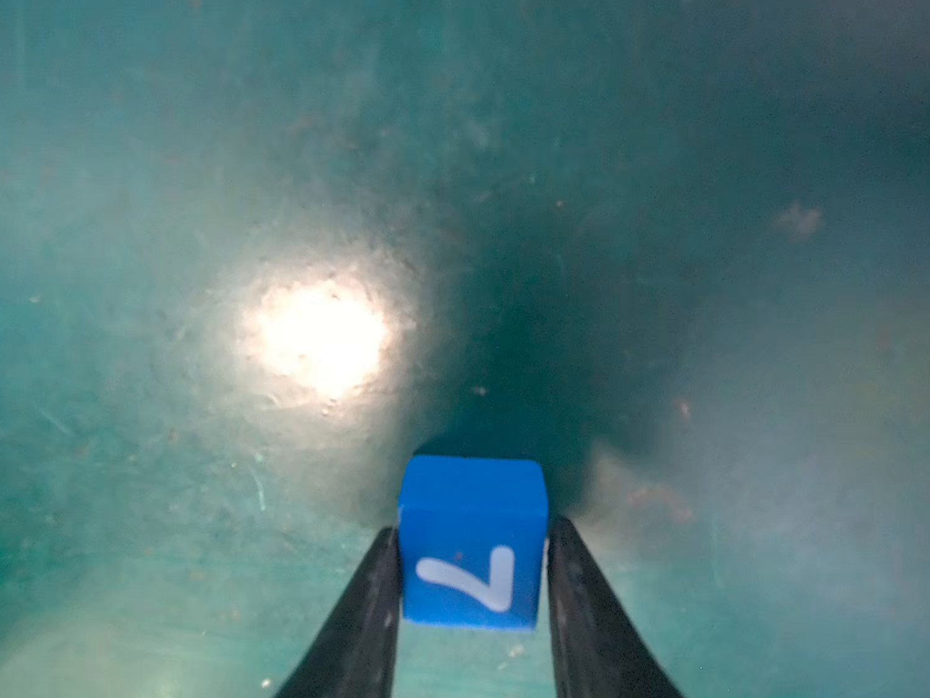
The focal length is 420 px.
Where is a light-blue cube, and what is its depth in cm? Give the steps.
Location: (470, 502)
Opposite edges: (398, 539), (544, 546)
Apparent size = sqrt((544 - 398)**2 + (546 - 539)**2) = 146 px
Actual size ~ 2.9 cm
Distance = focal length * actual size / apparent size = 420 * 2.9 / 146 = 8.3 cm
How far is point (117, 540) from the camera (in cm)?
10.8
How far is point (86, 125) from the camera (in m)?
0.078
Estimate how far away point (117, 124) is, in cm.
7.7
